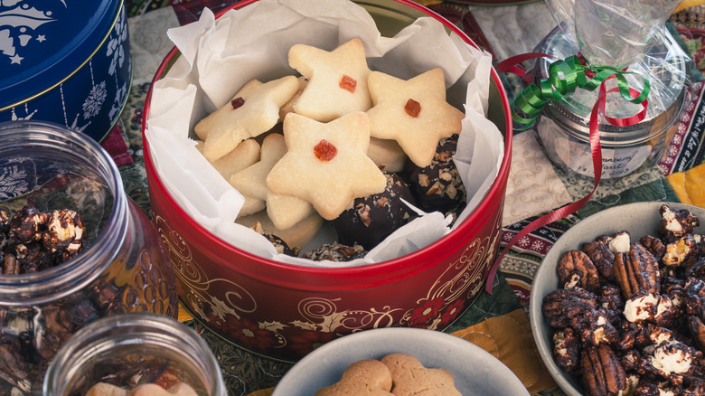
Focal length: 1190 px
1. For the star-shaped sugar cookie near (326, 163), is its width over 9 centimeters? Format: JSON
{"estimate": false}
2. Depth to the red curly ribbon near (593, 128), please. Report lengths in centimeters. Roughly is fine. Format: JSON
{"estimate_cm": 75}
3. Width of the glass jar with lid near (613, 138) please. Report lengths in centimeters. Roughly is fine. Format: JSON
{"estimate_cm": 11}
4. Please tell me the depth of the candied pecan near (636, 271) as seen from the camera. Report lengths in centimeters. Roughly is fine. Format: JSON
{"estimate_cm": 71}
5. distance camera the glass jar with lid near (613, 138)
Report lengths in centimeters. Roughly is fine. Format: JSON
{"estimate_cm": 77}
6. How far away from the viewer does the star-shaped sugar cookie near (326, 163) sit? Report lengths in centimeters. Roughly is fine. Format: JSON
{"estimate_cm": 70}
